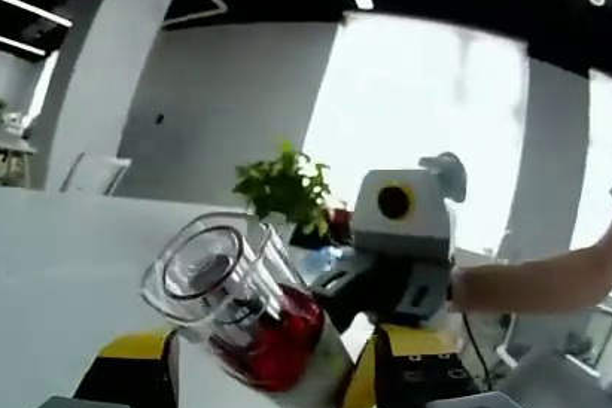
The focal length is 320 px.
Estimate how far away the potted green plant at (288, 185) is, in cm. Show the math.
Actual size ≈ 32.5 cm
Edge pixels: (237, 167), (325, 198)
Size in pixels = √((325 − 237)² + (198 − 167)²) = 93 px
Distance from the camera = focal length × actual size / size in pixels = 320 × 32.5 / 93 = 111.8 cm
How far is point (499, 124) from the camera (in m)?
1.86
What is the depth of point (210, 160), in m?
2.77
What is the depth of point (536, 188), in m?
1.67
